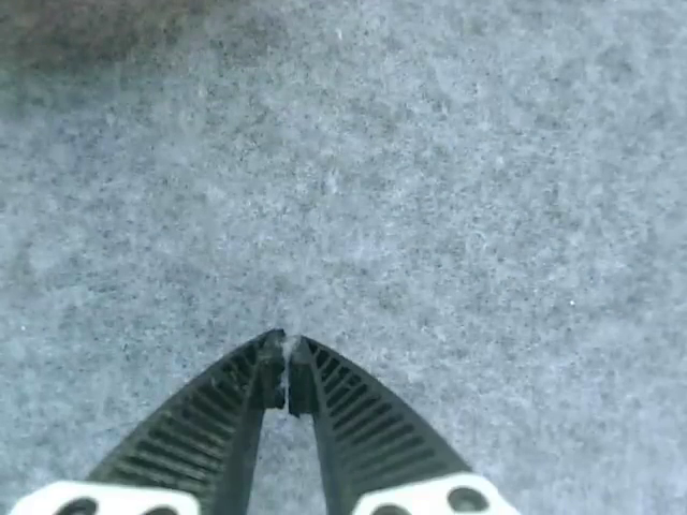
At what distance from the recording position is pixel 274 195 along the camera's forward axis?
145 millimetres

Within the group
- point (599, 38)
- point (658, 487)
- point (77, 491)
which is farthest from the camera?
point (599, 38)

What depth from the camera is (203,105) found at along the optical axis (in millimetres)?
150

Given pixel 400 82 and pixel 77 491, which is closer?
pixel 77 491

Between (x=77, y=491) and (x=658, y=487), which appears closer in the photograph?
(x=77, y=491)

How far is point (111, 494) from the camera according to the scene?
72 millimetres

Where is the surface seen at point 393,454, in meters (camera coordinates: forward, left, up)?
(0.087, -0.010, -0.036)

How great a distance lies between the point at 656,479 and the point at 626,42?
0.413 ft

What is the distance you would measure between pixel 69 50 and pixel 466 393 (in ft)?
0.53

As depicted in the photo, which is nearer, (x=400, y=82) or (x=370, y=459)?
(x=370, y=459)

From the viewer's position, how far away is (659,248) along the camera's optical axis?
13.9cm

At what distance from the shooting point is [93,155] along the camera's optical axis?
5.89 inches

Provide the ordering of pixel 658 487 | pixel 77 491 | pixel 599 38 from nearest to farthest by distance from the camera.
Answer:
pixel 77 491 → pixel 658 487 → pixel 599 38

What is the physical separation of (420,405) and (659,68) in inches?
4.87

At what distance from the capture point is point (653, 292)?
13.7 centimetres

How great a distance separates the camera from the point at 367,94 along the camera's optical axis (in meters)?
0.15

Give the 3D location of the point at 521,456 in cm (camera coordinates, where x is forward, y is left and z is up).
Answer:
(13.2, -5.0, -5.5)

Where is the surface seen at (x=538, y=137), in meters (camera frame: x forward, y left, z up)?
(0.145, -0.060, 0.034)

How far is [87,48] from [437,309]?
0.14 meters

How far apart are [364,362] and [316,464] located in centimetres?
3.0

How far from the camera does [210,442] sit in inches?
3.52

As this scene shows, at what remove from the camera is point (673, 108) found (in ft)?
0.48

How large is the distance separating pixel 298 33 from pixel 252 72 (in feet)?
0.06
